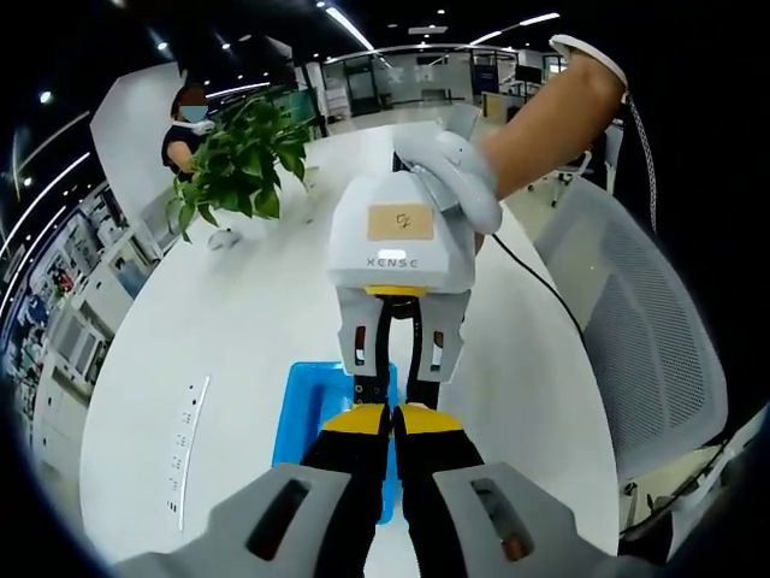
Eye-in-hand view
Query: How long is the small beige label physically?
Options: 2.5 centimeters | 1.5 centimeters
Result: 2.5 centimeters
